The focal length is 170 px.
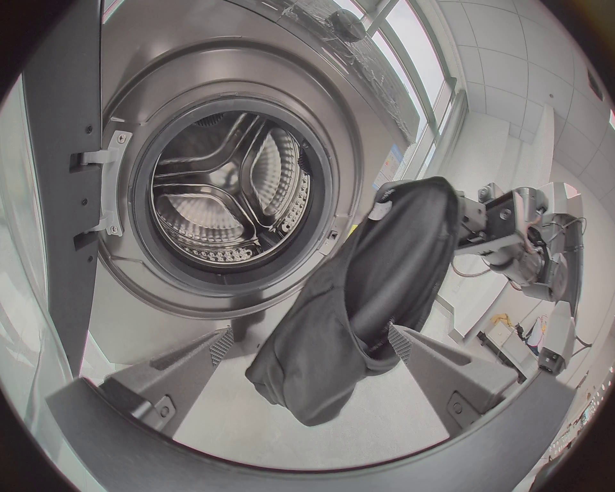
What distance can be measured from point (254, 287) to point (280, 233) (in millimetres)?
303

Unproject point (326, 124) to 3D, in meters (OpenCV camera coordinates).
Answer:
(0.029, -0.187, 0.219)

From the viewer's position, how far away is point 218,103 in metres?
0.14

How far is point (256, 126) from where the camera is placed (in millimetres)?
400

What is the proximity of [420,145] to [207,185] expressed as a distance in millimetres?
2297

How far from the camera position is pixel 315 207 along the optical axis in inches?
12.65

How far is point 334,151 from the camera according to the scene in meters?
0.25

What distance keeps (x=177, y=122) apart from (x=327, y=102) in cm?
20.2

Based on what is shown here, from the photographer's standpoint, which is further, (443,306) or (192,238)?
(443,306)

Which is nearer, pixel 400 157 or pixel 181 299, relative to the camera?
pixel 181 299

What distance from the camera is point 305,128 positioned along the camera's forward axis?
0.667ft

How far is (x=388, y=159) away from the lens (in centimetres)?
31.2

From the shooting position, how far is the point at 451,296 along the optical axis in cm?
183.8

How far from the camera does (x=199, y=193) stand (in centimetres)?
41.6

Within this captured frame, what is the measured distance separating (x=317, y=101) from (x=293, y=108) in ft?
0.13

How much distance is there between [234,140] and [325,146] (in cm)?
30.2

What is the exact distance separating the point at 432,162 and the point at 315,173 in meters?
2.35

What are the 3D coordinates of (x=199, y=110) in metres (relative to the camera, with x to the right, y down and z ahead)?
(-0.119, -0.149, 0.130)

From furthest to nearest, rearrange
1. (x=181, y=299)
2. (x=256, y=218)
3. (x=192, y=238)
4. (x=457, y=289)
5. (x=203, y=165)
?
(x=457, y=289) → (x=256, y=218) → (x=192, y=238) → (x=203, y=165) → (x=181, y=299)

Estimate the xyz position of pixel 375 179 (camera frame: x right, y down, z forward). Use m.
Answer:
(0.146, -0.141, 0.327)

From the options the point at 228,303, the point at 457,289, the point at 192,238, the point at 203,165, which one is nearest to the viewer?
the point at 228,303

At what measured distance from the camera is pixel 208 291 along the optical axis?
26.6 cm
